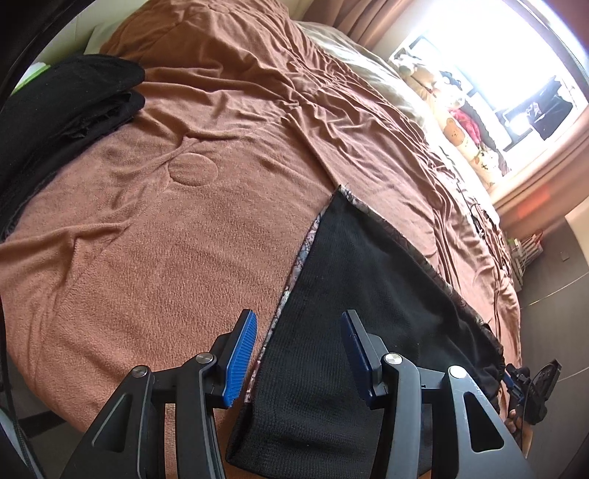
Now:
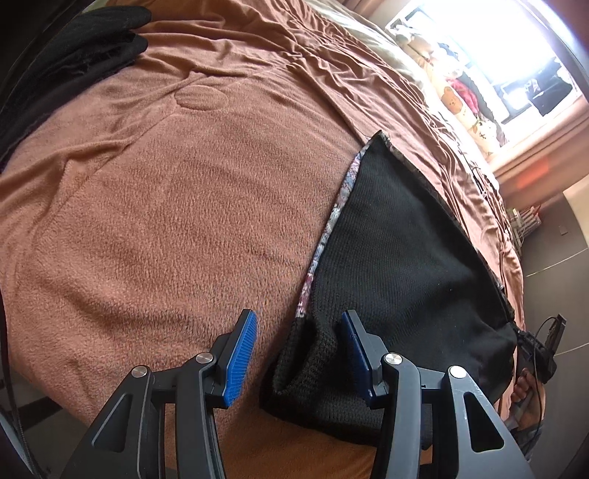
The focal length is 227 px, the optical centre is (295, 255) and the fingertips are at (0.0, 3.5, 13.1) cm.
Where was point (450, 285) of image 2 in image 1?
[417, 338]
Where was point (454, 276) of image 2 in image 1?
[421, 328]
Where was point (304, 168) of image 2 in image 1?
[284, 246]
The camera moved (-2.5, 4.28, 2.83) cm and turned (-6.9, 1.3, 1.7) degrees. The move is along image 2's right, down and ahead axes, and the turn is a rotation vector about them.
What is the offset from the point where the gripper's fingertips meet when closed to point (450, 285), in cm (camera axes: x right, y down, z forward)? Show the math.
In image 1: (417, 338)
Lens distortion: too large to triangulate
Estimated depth ≈ 22.3 cm
Right of the camera ≈ 18.5 cm
Down from the camera ≈ 3.6 cm
From the fingertips = (right, down, depth) − fingertips = (18.5, 3.6, 22.3) − (0.0, 3.5, 13.1) = (18.5, 0.1, 9.2) cm
Between the fingers? no
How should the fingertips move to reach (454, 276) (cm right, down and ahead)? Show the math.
In image 1: (421, 328)
Lens distortion: too large to triangulate
Estimated depth ≈ 23.3 cm
Right of the camera ≈ 20.0 cm
Down from the camera ≈ 2.7 cm
From the fingertips = (right, down, depth) − fingertips = (20.0, 2.7, 23.3) − (0.0, 3.5, 13.1) = (20.0, -0.8, 10.2) cm
Between the fingers? no
